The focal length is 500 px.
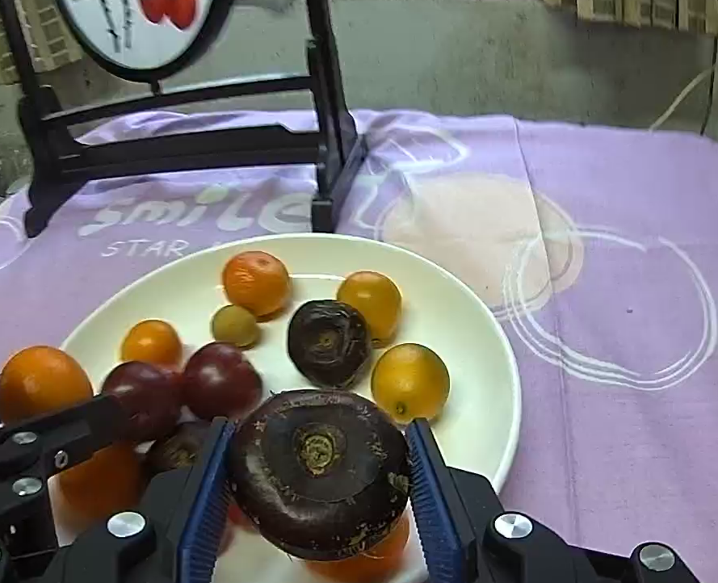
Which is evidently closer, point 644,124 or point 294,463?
point 294,463

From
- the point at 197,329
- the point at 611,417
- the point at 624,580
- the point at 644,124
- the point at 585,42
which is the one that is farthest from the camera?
the point at 644,124

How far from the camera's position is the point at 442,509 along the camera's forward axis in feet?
0.276

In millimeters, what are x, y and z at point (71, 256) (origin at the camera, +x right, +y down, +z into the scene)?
(-257, -33, 393)

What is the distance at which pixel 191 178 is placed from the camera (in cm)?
48.4

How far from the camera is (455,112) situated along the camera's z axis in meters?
0.998

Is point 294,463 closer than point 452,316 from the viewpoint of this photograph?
Yes

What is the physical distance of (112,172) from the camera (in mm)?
480

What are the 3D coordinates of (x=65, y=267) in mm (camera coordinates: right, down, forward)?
(-255, -22, 381)

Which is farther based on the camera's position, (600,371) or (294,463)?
(600,371)

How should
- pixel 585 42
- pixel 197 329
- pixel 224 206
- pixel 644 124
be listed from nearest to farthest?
pixel 197 329
pixel 224 206
pixel 585 42
pixel 644 124

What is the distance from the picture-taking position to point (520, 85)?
927 mm

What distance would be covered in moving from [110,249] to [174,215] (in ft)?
0.227

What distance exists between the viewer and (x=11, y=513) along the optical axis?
73mm

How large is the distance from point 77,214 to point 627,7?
84.2cm

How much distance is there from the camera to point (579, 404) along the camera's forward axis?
23.3 cm

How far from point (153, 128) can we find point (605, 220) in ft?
1.777

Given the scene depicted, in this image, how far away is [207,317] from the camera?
310 millimetres

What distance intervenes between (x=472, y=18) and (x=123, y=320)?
884mm

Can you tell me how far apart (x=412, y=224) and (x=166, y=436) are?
24.0cm

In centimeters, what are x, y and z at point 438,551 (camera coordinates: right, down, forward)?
(1.5, 4.7, 8.1)

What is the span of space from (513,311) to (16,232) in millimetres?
516

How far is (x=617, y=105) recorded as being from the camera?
89.2 centimetres
